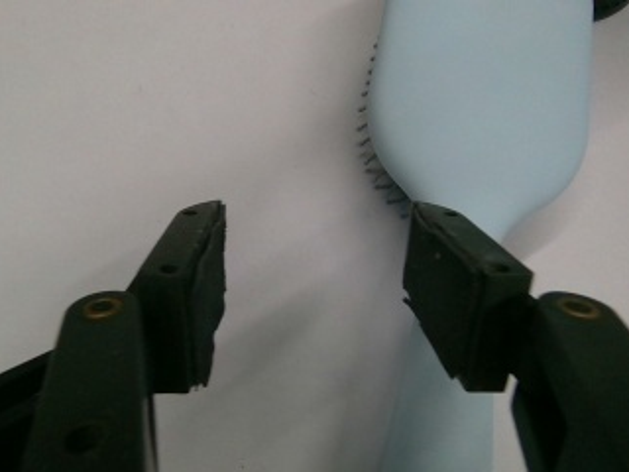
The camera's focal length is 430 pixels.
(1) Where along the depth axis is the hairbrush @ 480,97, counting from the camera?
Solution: Approx. 5.3 inches
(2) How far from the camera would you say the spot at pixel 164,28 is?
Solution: Approx. 7.2 inches
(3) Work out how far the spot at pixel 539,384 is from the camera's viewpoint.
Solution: Approx. 2.8 inches
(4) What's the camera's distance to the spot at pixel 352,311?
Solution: Approx. 5.8 inches
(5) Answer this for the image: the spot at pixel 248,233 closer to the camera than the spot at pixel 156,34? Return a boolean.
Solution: True
